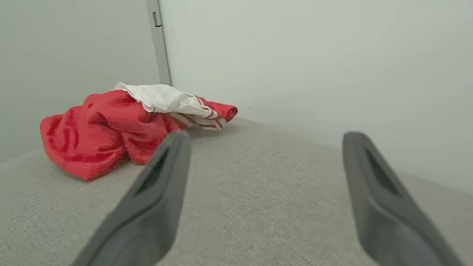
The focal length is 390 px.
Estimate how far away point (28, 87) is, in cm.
75.9
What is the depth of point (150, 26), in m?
0.92
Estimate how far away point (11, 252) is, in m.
0.33
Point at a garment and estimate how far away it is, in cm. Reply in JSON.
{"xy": [106, 130], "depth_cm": 44.7}
